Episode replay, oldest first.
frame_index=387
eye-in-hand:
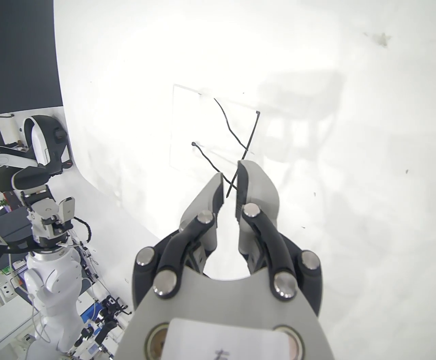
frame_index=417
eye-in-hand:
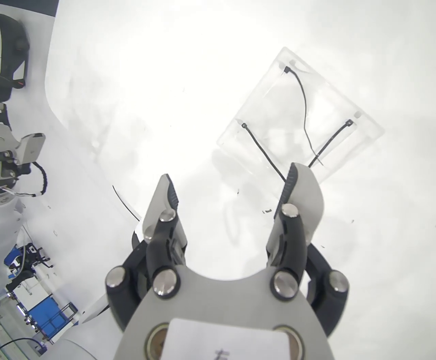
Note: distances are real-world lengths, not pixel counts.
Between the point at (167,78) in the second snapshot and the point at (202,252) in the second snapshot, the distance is 26.3cm.
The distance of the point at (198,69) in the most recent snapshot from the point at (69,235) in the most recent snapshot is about 298.7cm.
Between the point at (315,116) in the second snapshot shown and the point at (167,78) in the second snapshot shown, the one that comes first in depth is the point at (315,116) in the second snapshot shown.
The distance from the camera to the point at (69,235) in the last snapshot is 207.1cm.
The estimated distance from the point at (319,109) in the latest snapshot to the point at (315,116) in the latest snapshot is 0.7cm.
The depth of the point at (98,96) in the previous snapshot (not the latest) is 28.0cm.
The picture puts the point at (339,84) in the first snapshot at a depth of 12.8cm.
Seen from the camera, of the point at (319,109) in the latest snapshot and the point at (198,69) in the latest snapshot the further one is the point at (198,69) in the latest snapshot.
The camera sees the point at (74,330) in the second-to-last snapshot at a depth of 44.1cm.
